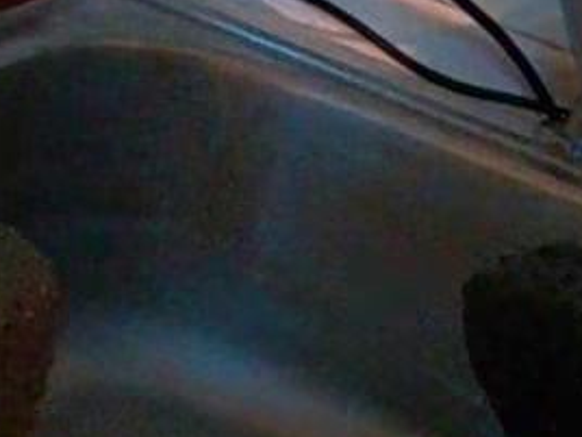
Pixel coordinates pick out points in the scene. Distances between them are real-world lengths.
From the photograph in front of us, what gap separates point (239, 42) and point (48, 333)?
0.337 meters

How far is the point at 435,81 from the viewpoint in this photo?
0.470 meters

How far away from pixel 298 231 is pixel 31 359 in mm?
343

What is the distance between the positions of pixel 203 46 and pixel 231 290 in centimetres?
12.1

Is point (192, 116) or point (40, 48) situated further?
point (192, 116)

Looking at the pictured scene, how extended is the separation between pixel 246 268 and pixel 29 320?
1.138 ft

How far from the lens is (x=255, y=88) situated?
15.88 inches

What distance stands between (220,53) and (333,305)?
0.136 meters

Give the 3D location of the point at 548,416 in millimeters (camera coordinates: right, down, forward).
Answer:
(25, 19, 86)

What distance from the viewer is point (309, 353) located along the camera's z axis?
44.0cm

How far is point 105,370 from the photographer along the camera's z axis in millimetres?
409

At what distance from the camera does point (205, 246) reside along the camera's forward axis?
422 mm

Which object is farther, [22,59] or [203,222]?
[203,222]

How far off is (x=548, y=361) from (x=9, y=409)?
0.168ft

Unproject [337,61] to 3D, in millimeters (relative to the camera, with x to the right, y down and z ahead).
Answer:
(22, -78, 431)

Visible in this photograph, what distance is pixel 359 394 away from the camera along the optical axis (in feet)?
1.455

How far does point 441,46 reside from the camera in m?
0.474

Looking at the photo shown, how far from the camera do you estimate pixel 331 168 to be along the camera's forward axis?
0.415m

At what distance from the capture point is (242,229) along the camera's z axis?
1.383ft

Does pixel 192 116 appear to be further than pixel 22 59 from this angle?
Yes

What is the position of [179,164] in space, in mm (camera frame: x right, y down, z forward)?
(-53, -26, 401)
